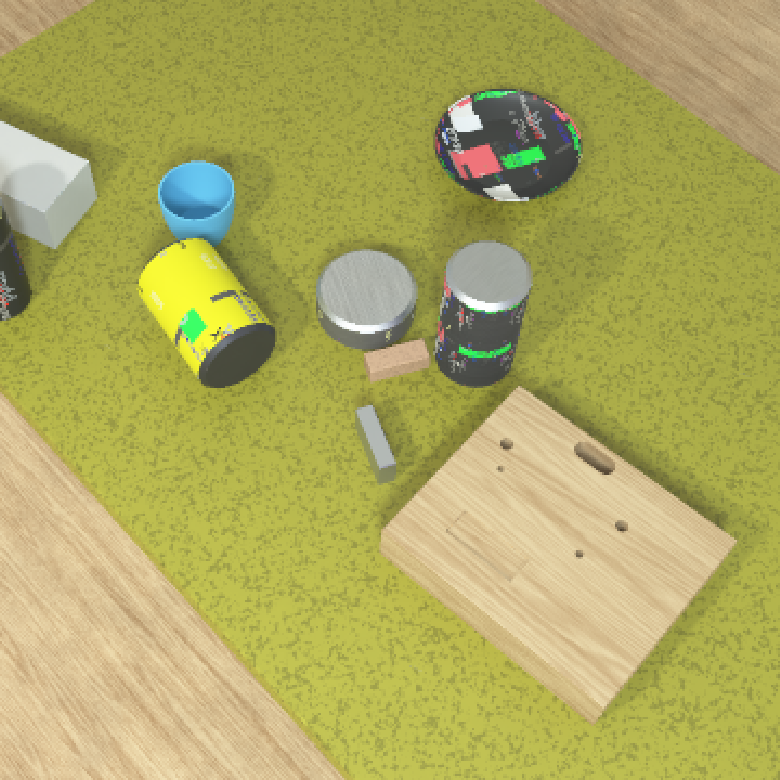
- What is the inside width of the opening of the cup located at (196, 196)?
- Approximately 62 mm
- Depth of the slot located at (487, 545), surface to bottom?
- Approximately 3 mm
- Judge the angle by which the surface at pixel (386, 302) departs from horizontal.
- Approximately 0 degrees
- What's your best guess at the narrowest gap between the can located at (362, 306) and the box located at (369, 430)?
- Approximately 67 mm
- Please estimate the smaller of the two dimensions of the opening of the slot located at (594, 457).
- Approximately 15 mm
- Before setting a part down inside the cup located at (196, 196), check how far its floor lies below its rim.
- Approximately 50 mm
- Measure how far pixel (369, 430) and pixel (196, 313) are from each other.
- Approximately 167 mm
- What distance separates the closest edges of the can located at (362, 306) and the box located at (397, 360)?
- Approximately 9 mm
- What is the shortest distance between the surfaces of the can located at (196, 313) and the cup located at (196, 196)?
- Approximately 17 mm
